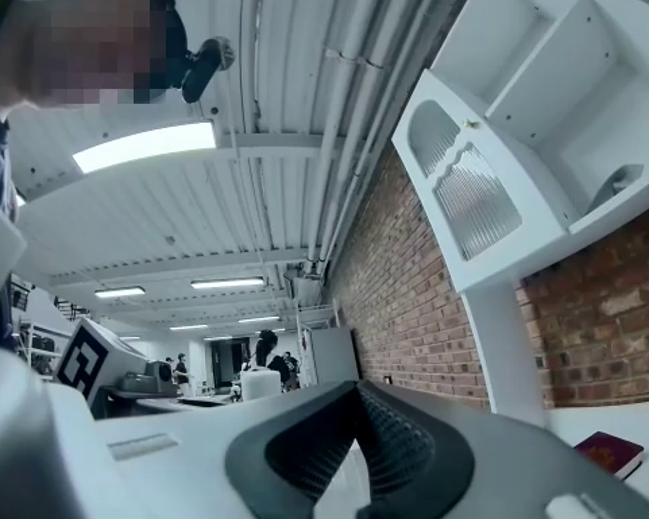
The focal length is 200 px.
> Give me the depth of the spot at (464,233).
1.4ft
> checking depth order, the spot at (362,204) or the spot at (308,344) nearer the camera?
The spot at (362,204)
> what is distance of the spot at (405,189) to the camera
3.9ft
